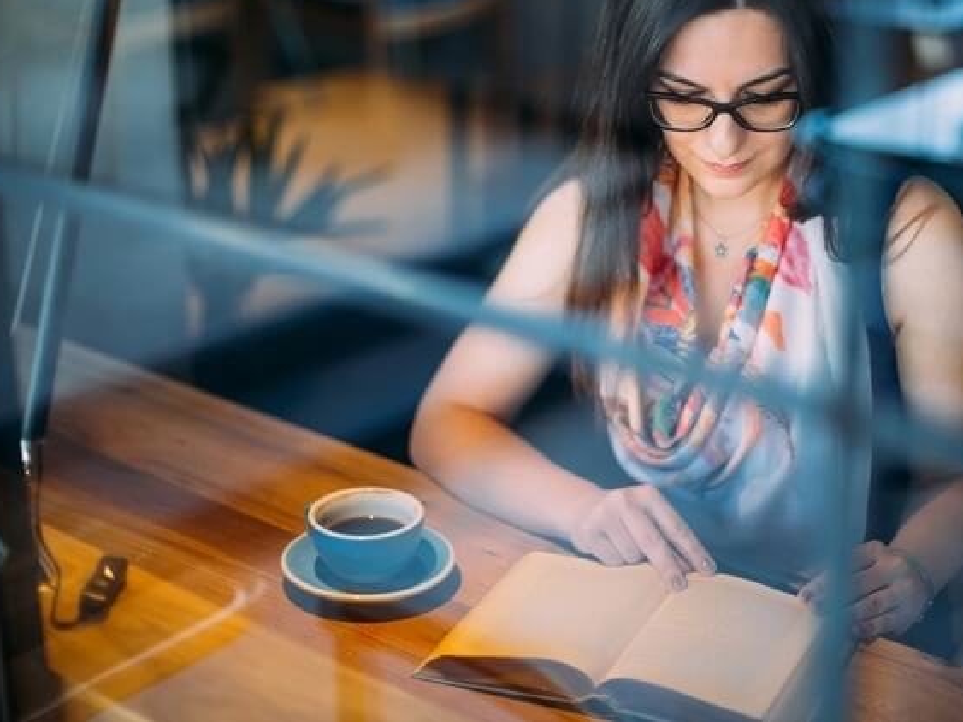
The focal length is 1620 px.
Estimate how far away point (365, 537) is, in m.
0.850
